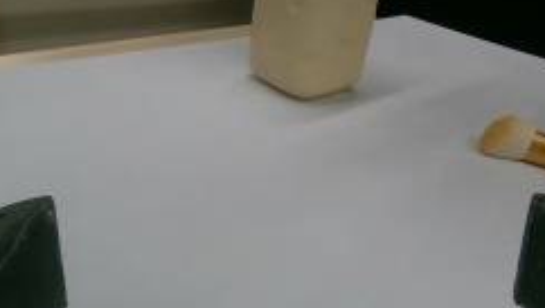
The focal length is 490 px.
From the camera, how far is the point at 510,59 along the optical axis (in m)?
0.597

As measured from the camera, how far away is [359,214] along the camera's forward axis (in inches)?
10.98

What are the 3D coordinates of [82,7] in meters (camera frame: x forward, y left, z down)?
(1.534, 0.602, -0.461)

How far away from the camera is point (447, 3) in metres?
1.124

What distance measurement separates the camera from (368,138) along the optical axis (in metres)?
0.365

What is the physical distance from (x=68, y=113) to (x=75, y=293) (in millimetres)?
179

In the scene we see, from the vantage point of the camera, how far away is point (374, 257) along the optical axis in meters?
0.248

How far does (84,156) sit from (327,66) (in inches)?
8.02

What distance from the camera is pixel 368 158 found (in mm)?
339

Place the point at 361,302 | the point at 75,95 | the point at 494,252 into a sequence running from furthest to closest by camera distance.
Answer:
1. the point at 75,95
2. the point at 494,252
3. the point at 361,302

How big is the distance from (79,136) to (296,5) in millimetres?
185

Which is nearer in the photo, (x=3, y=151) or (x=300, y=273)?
(x=300, y=273)

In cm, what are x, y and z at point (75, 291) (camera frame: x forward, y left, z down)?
(20.2, 8.5, 5.9)

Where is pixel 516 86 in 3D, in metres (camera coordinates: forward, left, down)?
(0.512, -0.245, -0.067)

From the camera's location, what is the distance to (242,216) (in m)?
0.263

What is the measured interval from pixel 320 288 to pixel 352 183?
0.099 meters

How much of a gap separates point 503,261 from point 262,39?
9.94 inches

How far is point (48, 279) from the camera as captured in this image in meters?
0.083

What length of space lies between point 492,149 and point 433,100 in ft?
0.333

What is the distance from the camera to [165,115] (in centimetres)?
36.0

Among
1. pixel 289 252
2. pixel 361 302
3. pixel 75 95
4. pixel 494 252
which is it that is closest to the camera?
pixel 361 302

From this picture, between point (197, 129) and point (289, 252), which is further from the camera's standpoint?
point (197, 129)

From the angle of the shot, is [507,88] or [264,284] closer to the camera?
[264,284]
